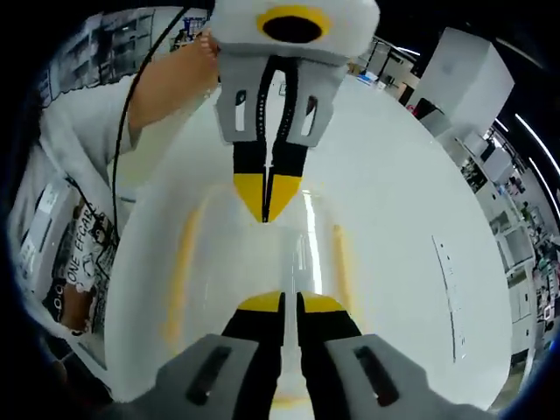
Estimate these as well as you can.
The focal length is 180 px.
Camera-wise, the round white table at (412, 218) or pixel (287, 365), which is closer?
Pixel (287, 365).

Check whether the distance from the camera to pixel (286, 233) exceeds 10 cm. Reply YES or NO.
YES.

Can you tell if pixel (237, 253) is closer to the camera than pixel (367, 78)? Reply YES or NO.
YES.

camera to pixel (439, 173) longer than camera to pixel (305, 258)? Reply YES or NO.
YES.

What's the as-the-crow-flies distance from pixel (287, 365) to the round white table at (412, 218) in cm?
34.6 cm.

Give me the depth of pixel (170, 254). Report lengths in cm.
19.0 cm.

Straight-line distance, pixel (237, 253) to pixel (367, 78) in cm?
159.0 cm.

